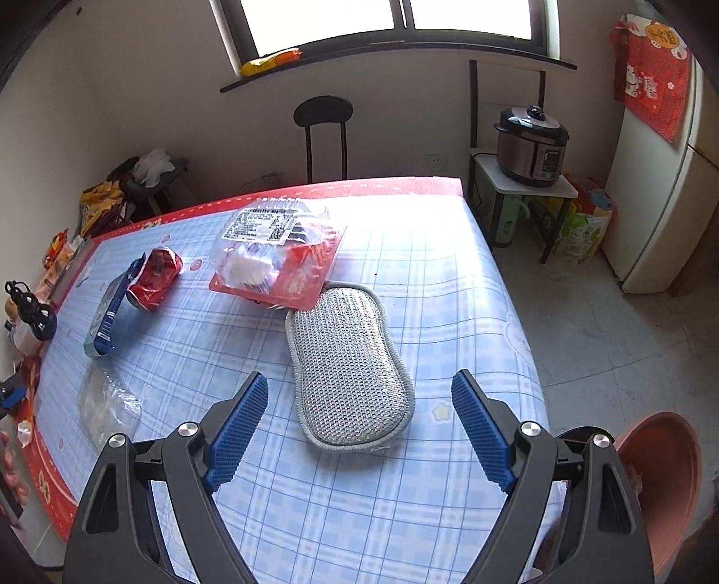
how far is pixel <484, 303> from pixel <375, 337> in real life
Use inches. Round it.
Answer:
4 in
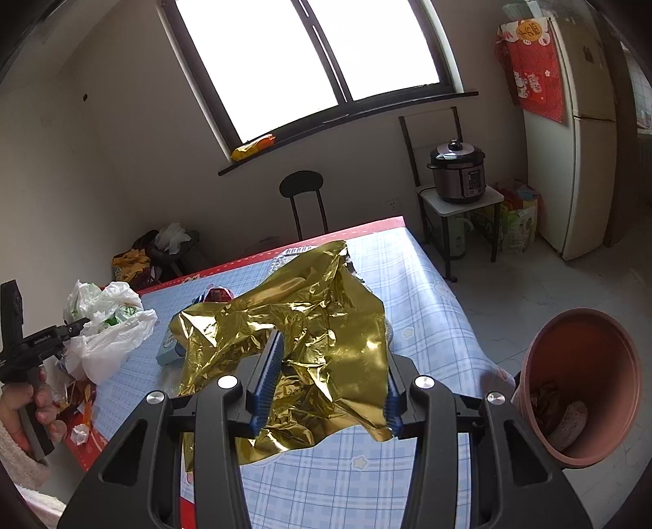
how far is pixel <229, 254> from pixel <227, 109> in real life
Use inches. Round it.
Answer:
38 in
